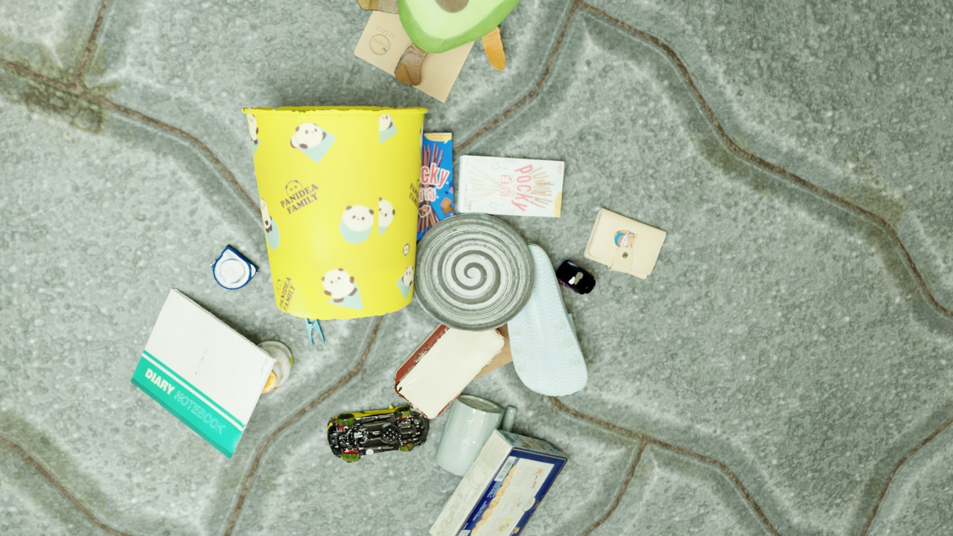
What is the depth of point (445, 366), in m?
0.968
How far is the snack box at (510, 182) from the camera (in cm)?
102.1
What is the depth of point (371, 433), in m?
1.014
